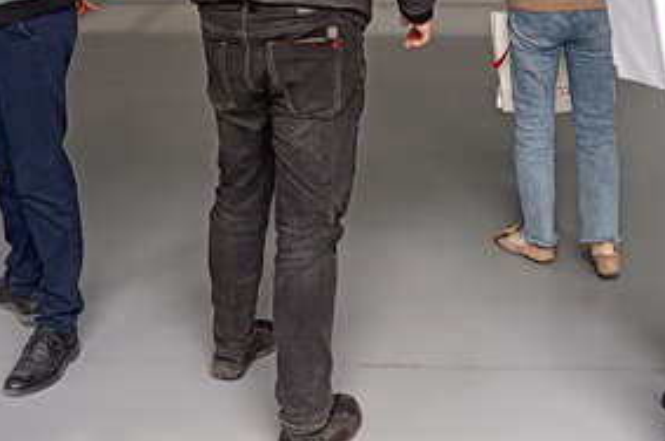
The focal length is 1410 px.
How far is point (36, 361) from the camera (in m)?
3.413
